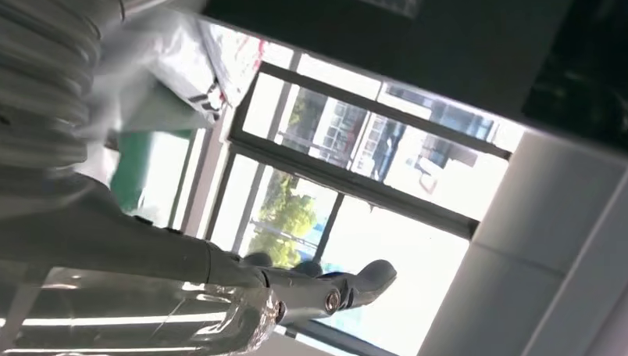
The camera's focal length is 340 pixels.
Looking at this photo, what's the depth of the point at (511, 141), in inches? 94.4
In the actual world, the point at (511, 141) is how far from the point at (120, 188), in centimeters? 253.8
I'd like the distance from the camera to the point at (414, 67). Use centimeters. 27.3
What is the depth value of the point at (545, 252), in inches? 95.0
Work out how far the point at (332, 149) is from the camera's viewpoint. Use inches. 99.3
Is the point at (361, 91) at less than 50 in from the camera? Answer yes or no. no
